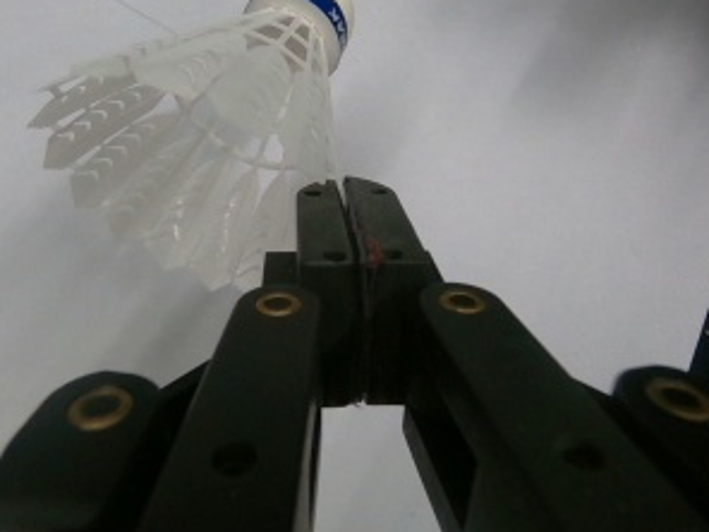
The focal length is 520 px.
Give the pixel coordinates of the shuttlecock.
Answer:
(214, 113)

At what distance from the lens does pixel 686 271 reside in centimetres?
20.6

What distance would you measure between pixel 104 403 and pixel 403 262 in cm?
5.0

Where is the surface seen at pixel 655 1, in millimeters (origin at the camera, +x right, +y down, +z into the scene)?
(132, -117, 235)

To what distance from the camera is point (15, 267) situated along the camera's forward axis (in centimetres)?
15.0

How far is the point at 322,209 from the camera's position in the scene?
0.358ft

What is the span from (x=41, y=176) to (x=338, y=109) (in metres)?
0.103

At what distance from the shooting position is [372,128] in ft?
0.618

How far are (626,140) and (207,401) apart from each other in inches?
8.26

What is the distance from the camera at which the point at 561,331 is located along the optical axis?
18.7 centimetres

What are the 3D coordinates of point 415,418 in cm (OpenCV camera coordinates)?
(1.0, 2.4, 8.3)

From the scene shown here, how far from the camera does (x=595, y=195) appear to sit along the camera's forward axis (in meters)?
0.204

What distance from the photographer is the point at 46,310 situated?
0.150 metres

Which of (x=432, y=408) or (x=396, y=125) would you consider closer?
(x=432, y=408)

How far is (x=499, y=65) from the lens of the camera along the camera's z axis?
0.680 ft

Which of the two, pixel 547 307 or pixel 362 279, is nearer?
pixel 362 279

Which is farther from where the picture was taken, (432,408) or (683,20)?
(683,20)

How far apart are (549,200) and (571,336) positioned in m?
0.051
